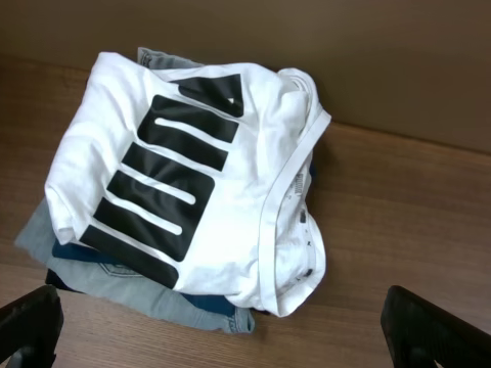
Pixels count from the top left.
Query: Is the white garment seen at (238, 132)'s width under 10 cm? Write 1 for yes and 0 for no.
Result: 0
